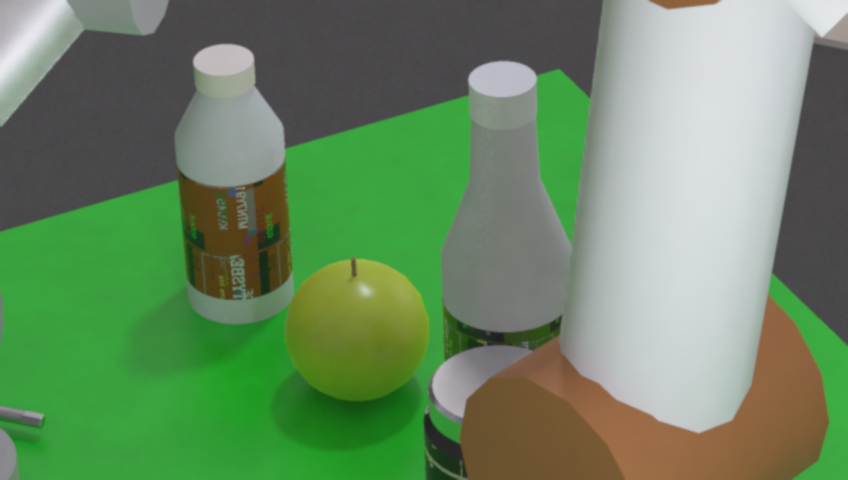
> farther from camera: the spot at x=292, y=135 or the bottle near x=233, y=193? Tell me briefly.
The spot at x=292, y=135, by depth.
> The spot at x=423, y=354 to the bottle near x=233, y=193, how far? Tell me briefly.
Looks like 0.4 feet.
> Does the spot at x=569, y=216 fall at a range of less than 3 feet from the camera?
no
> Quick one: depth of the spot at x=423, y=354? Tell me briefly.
5.6 feet or so.
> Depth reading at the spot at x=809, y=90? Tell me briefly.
I'd estimate 11.6 feet.
